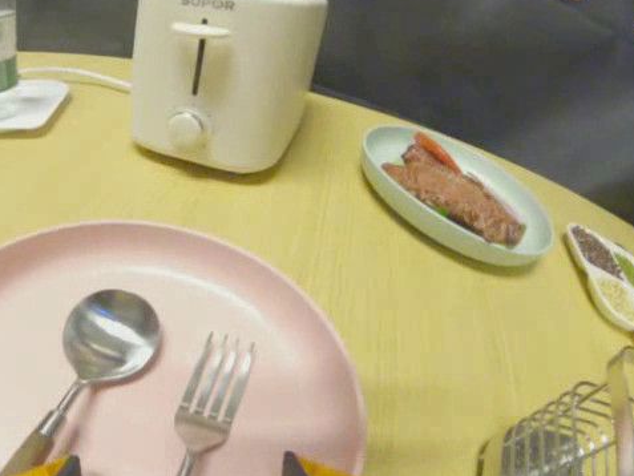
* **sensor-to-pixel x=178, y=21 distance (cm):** 25.2
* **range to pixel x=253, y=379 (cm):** 19.2
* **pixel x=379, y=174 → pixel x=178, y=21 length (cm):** 20.2
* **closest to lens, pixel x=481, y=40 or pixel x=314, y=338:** pixel x=314, y=338
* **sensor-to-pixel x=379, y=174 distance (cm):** 35.5
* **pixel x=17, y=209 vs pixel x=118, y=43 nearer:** pixel x=17, y=209
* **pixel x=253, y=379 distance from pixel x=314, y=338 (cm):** 3.7
